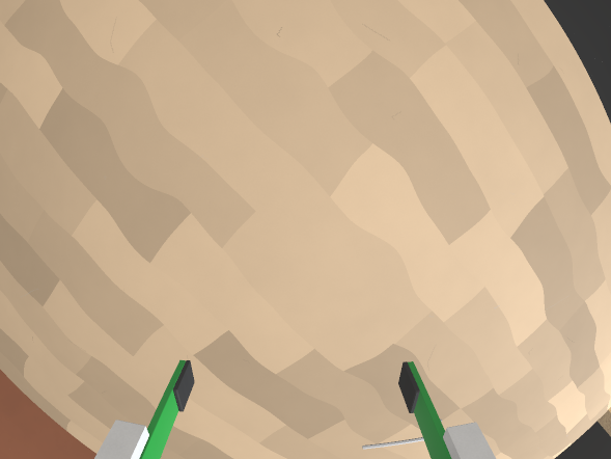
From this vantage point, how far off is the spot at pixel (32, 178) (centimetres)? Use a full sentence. The camera is separated from the spot at pixel (32, 178) by 17.5 cm.
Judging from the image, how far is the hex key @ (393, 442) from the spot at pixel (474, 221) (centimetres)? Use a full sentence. A string stretched from the hex key @ (393, 442) to the spot at pixel (474, 221) would measure 20.4 cm.
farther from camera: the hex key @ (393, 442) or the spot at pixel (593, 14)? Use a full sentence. Depth comparison of the hex key @ (393, 442) and the spot at pixel (593, 14): the farther is the spot at pixel (593, 14).
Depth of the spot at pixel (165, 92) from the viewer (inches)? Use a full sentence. The distance between the lens and the spot at pixel (165, 92) is 6.6 in.
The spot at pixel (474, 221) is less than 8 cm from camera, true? No
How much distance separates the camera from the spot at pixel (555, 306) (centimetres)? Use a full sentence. Looking through the camera, the spot at pixel (555, 306) is about 21.8 cm away.
